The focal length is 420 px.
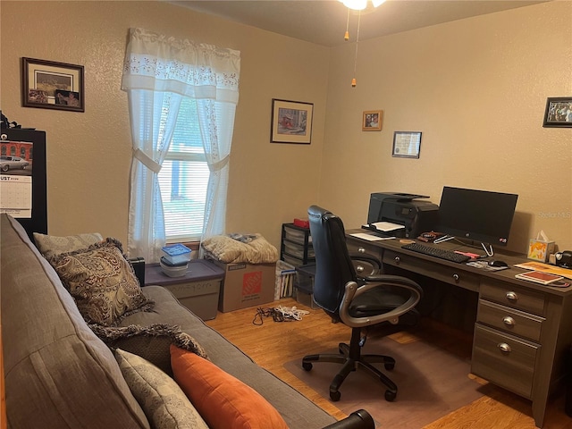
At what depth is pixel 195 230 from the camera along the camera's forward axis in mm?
3818

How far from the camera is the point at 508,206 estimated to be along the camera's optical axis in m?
2.80

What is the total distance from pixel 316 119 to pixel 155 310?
9.03 feet

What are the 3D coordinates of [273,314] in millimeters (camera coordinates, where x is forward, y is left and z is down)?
(3547, 109, 835)

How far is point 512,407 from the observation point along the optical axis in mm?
2455

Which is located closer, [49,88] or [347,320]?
[347,320]

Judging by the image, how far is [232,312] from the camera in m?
3.57

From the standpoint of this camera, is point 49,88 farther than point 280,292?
No

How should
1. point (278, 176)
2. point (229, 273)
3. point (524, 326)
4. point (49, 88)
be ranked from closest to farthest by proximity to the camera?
point (524, 326), point (49, 88), point (229, 273), point (278, 176)

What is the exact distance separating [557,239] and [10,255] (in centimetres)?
303

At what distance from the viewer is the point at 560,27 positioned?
2686mm

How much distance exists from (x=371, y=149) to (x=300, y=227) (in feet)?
3.29

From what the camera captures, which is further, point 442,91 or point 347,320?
point 442,91

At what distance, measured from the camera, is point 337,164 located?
4.30m

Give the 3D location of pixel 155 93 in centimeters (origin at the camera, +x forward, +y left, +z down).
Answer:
(332, 103, -95)

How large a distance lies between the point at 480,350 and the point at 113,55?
319cm

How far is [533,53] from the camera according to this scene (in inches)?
111

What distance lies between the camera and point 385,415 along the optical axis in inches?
91.0

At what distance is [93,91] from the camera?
308 centimetres

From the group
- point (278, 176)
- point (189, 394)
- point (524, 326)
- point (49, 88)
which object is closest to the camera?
point (189, 394)

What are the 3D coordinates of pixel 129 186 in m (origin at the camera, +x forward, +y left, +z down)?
(3.33, 1.24, -0.22)

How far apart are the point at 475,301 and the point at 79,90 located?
3306 millimetres

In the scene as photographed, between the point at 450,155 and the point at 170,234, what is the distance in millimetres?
2407
